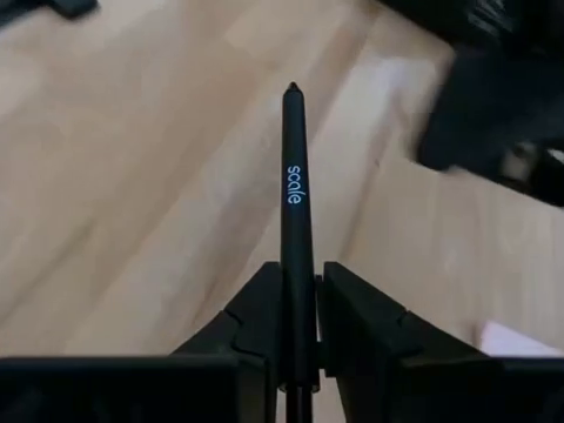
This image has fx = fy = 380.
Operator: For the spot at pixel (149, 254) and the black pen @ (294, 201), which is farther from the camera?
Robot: the spot at pixel (149, 254)
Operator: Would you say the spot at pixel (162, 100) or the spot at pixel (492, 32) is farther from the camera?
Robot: the spot at pixel (492, 32)
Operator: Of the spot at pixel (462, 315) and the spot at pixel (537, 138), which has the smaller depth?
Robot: the spot at pixel (537, 138)
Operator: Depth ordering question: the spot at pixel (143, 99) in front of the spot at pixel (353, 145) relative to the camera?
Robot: yes
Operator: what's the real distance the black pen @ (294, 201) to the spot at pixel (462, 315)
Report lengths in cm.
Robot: 15.0 cm
